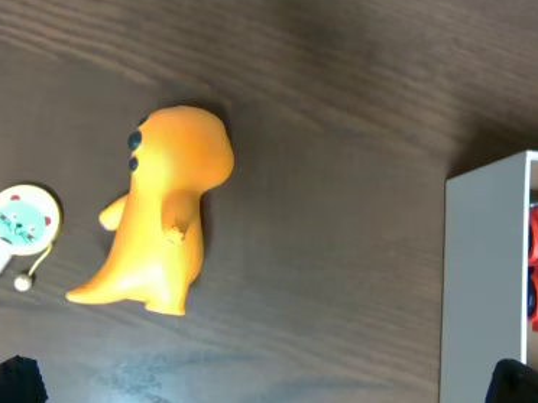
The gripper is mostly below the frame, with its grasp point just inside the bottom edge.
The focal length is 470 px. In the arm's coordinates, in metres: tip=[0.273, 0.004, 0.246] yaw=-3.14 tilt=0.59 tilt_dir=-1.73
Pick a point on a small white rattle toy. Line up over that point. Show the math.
Small white rattle toy: pixel (25, 211)
Where the gripper would land: (219, 308)
Gap right in the picture ~ -0.140 m
Gap up in the picture ~ 0.067 m
Picture right, in the arm's axes = (cos(yaw), sin(yaw)) = (cos(-3.14), sin(-3.14)) = (-1.000, -0.002)
Picture up, in the arm's axes = (-sin(yaw), cos(yaw)) = (0.002, -1.000)
Move = gap right * picture right + gap up * picture up = -0.140 * (-1.000, -0.002) + 0.067 * (0.002, -1.000) = (0.140, -0.067) m
Target = tip + move = (0.273, 0.004) + (0.140, -0.067) = (0.413, -0.063) m
Length of the move = sqrt(0.140**2 + (-0.067)**2) = 0.155 m
Already lined up (within 0.02 m)? 0.155 >= 0.02, so no
